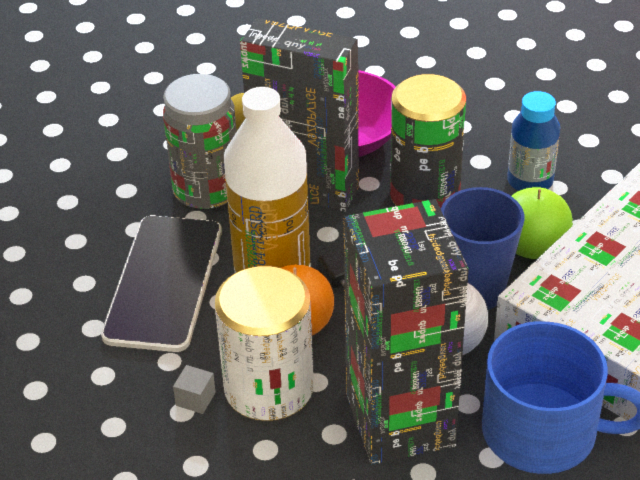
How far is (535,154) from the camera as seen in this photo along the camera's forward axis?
1275 mm

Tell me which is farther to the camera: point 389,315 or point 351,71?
point 351,71

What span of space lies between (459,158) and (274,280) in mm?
263

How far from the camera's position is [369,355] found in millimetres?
1000

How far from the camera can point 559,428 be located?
3.398ft

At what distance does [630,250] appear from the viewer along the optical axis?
116.8cm

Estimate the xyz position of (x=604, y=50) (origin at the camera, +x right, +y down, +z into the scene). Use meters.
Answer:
(0.303, -0.202, 1.470)

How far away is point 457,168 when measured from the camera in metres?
1.261

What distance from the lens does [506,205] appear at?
1176mm

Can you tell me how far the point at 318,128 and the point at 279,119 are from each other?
12.2cm

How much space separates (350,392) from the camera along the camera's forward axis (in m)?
1.114

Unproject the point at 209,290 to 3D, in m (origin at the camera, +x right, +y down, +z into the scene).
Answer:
(-0.098, 0.045, 1.226)

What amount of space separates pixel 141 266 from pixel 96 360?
10.8cm

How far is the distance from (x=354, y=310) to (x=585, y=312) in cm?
21.0

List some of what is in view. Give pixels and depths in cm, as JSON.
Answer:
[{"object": "mug", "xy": [548, 381], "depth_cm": 113.0}, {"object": "cup", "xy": [485, 225], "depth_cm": 120.0}]

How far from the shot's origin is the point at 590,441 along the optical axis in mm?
1073

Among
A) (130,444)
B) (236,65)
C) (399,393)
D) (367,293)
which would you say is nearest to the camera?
(367,293)

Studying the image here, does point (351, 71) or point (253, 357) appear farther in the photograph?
point (351, 71)
